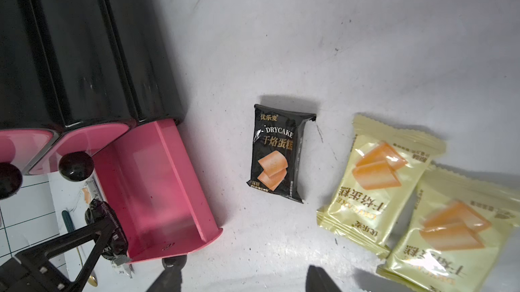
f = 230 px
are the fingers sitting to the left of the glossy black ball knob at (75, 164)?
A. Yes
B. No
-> B. No
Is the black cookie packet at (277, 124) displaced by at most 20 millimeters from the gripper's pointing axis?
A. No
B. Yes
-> A. No
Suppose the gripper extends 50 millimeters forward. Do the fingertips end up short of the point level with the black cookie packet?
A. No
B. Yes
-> B. Yes
